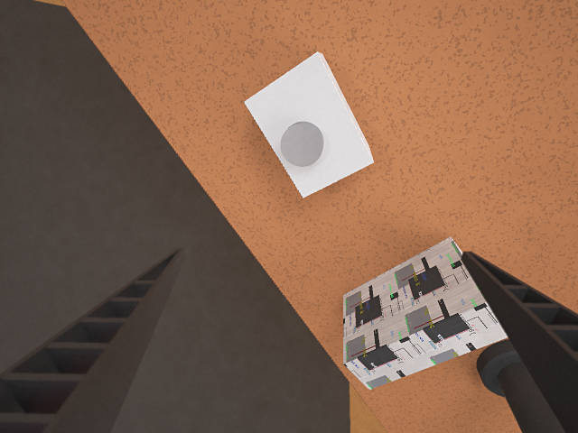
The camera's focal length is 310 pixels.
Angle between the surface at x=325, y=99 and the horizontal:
0 deg
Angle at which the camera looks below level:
62 deg
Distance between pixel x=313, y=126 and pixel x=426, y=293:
19 cm
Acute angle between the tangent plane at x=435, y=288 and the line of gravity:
0 deg
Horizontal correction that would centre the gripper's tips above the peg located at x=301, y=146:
3 cm
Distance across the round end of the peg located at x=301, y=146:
3 cm
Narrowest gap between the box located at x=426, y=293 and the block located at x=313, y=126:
14 cm
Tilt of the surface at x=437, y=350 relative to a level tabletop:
0 deg
